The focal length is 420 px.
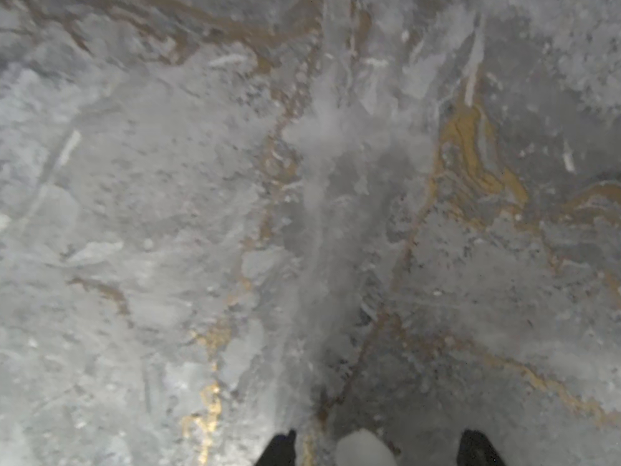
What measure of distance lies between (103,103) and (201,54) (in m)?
0.03

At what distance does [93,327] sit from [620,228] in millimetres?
141

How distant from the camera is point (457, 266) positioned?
10.5 centimetres

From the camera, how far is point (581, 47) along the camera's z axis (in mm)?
97

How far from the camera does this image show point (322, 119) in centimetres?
10.9

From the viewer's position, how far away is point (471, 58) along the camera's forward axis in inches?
4.01

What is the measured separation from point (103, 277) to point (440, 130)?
9.5cm

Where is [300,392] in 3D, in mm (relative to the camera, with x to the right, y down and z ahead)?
(-2, 39, 113)

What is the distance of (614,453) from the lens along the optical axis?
0.329ft

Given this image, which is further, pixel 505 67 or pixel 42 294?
pixel 42 294

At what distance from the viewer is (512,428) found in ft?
0.34

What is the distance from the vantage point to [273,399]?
4.52 inches

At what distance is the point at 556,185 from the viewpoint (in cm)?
10.0

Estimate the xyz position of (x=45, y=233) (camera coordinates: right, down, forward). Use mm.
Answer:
(-68, 0, 123)

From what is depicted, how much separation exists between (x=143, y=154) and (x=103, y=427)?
6.8 cm

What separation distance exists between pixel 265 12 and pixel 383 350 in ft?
0.29

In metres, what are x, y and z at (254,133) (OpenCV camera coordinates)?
(-0.014, -0.024, 0.112)

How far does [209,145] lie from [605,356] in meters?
0.12

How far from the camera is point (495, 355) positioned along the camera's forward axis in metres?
0.10

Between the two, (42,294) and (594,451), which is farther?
(42,294)
